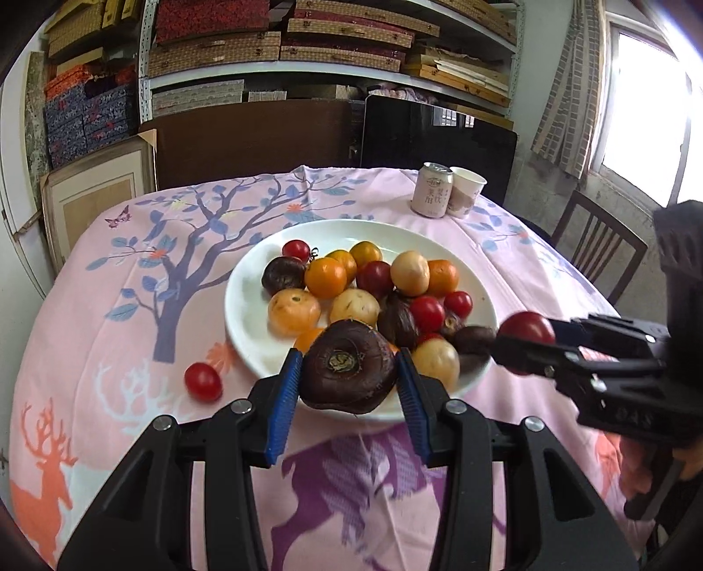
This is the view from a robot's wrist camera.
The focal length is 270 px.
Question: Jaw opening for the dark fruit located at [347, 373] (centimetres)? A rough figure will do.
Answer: 4 centimetres

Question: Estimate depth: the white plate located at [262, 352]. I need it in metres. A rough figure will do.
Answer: 0.20 metres, roughly.

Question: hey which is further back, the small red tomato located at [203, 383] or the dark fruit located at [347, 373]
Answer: The small red tomato, by depth.

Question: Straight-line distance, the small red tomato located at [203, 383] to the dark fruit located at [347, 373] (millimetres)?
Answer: The distance is about 127 millimetres.

